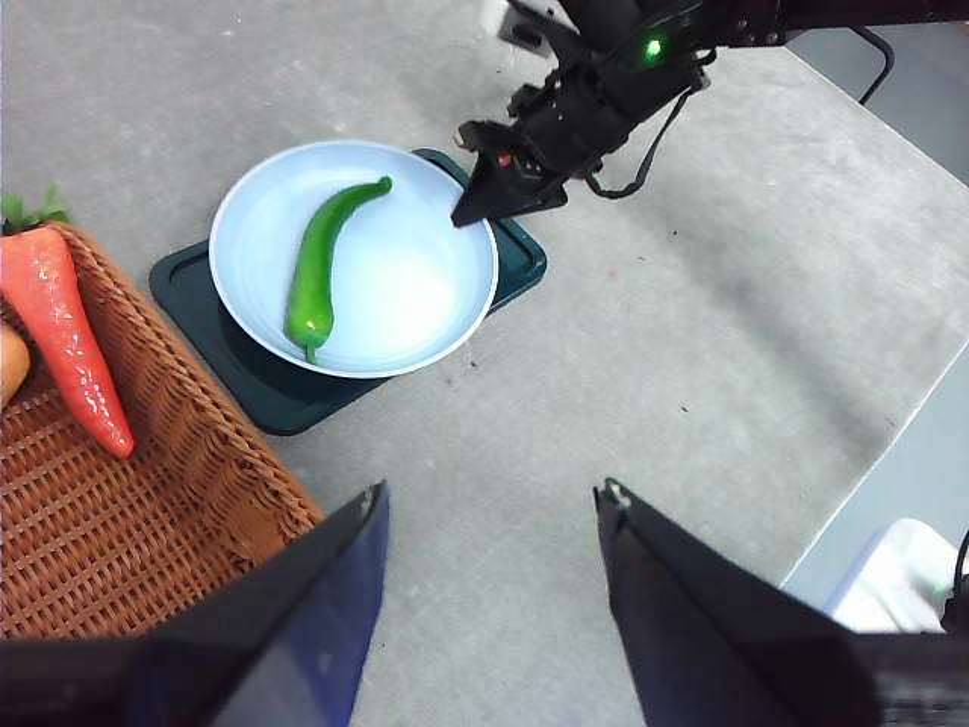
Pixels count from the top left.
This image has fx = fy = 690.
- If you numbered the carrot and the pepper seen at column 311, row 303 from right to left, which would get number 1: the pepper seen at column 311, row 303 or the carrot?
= the pepper
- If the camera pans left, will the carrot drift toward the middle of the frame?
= yes
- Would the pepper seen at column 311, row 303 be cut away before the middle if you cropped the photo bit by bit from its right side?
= no
